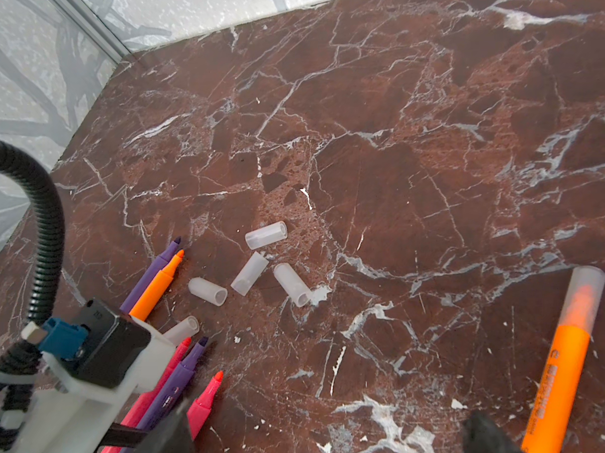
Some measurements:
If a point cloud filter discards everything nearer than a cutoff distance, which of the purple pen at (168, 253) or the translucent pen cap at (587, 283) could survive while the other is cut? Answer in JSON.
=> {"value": "the purple pen"}
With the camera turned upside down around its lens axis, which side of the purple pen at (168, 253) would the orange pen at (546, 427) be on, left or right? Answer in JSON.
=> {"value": "left"}
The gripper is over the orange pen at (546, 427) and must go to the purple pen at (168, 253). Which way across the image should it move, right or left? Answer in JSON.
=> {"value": "left"}
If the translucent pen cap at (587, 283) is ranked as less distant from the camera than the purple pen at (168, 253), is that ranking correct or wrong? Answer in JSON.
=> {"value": "correct"}
